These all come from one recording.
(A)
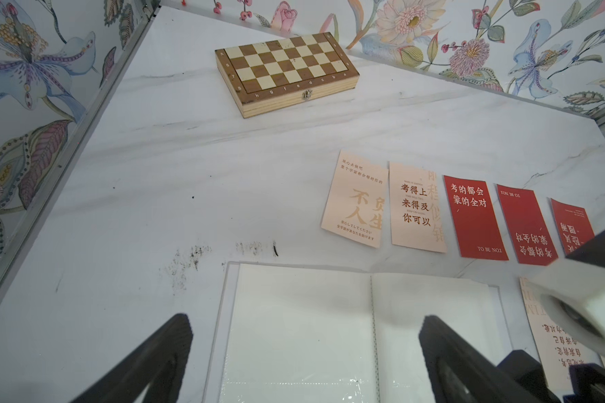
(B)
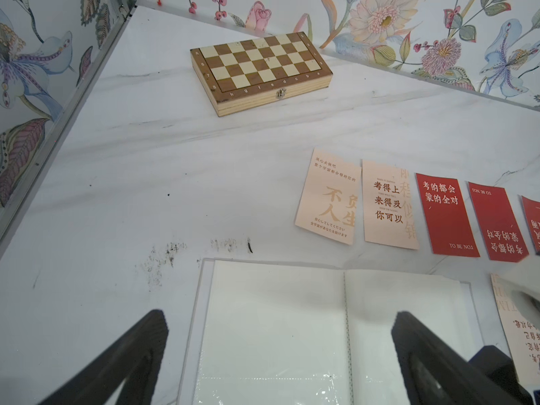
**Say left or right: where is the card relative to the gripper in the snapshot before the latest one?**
right

